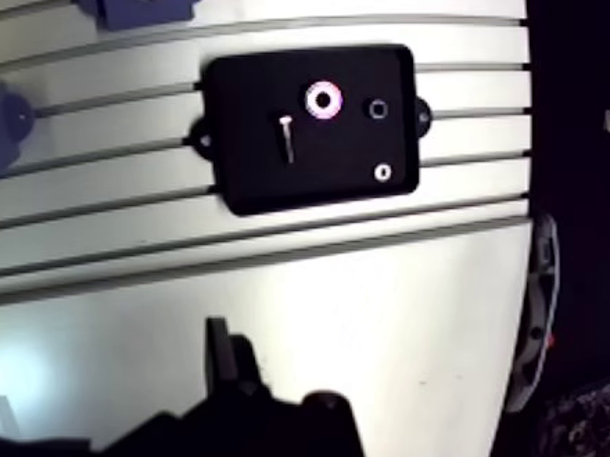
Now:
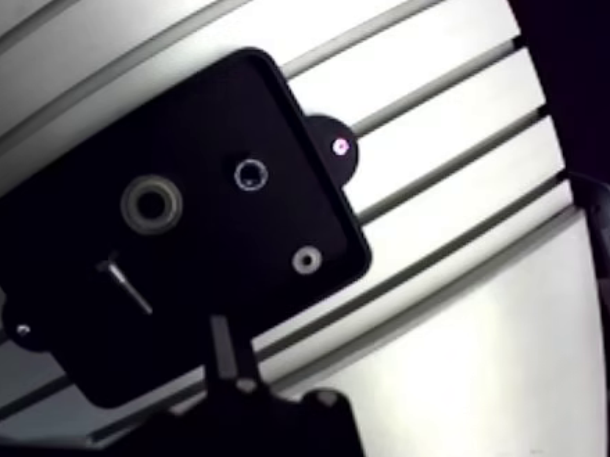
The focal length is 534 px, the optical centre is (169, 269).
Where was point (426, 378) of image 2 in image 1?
[415, 281]
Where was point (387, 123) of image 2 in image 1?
[449, 119]
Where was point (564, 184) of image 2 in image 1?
[525, 201]
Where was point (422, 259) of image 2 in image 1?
[435, 205]
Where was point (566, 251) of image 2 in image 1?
[514, 238]
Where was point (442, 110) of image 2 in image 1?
[476, 126]
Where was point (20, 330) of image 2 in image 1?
[202, 141]
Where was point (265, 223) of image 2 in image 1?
[370, 141]
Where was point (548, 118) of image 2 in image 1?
[527, 159]
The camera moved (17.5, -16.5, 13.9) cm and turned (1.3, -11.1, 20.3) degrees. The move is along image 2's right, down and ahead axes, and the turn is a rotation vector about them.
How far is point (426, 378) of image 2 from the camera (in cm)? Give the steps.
Same point in image 1: (415, 281)
Lens distortion: too large to triangulate
Depth: about 34.0 cm
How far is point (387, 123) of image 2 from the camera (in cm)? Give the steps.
Same point in image 1: (449, 119)
Lens distortion: too large to triangulate
Depth: about 28.9 cm
